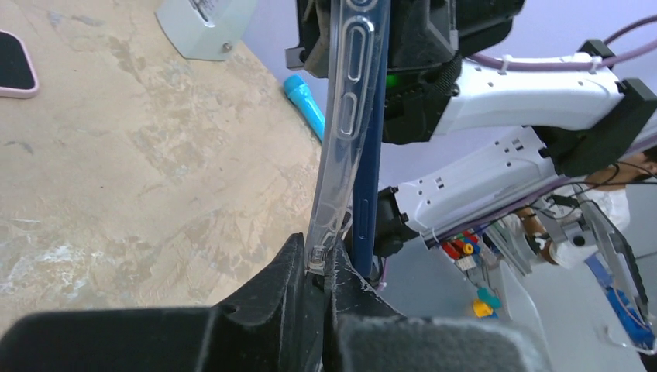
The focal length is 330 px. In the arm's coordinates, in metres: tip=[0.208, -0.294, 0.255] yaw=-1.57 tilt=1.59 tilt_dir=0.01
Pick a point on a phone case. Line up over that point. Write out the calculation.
Phone case: at (23, 96)
Going straight down, the gripper lands at: (121, 363)
Offset right in the image: about -0.179 m
Offset up in the image: about 0.204 m
Image right, in the arm's axes = (cos(yaw), sin(yaw)) = (cos(-1.57), sin(-1.57)) = (0.001, -1.000)
Image up, in the arm's axes = (-sin(yaw), cos(yaw)) = (1.000, 0.001)
Move = offset right * image right + offset up * image up = -0.179 * (0.001, -1.000) + 0.204 * (1.000, 0.001) = (0.204, 0.179) m
New position = tip + move = (0.208, -0.294) + (0.204, 0.179) = (0.412, -0.115) m
Length of the move = sqrt(0.204^2 + 0.179^2) = 0.271 m
Already lined up (within 0.02 m)? 0.271 >= 0.02, so no
